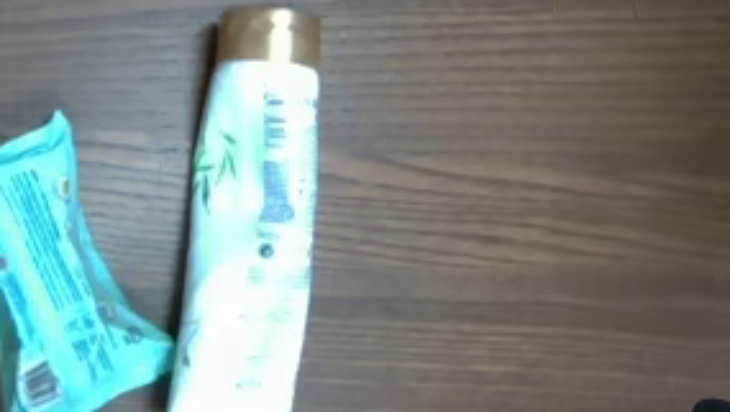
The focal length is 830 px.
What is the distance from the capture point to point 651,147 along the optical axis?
1.622 feet

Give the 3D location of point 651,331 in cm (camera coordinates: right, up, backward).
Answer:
(15.2, -6.7, -48.9)

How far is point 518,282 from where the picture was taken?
18.09 inches

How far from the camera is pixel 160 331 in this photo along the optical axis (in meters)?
0.372

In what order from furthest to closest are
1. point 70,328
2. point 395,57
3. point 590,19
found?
point 590,19 → point 395,57 → point 70,328

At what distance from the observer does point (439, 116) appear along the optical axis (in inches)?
17.55

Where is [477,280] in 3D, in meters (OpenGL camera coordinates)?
(0.056, -0.038, -0.451)

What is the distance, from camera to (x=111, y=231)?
380mm

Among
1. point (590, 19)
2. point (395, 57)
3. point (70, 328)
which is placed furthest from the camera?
point (590, 19)

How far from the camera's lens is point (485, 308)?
0.452 metres

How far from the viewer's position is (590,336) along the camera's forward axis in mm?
475

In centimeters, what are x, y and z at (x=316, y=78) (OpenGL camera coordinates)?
(-2.4, 5.9, -38.2)

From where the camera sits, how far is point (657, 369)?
0.490 metres

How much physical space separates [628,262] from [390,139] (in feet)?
0.501

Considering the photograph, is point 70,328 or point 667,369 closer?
point 70,328

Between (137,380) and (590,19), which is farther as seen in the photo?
(590,19)

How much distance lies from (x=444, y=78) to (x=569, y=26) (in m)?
0.083

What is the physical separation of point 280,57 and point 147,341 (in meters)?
0.139

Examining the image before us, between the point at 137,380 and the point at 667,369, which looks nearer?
the point at 137,380

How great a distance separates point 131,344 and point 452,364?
6.68 inches

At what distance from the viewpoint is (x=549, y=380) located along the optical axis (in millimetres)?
464

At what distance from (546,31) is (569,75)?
0.027 meters

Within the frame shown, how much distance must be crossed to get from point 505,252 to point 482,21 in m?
0.123
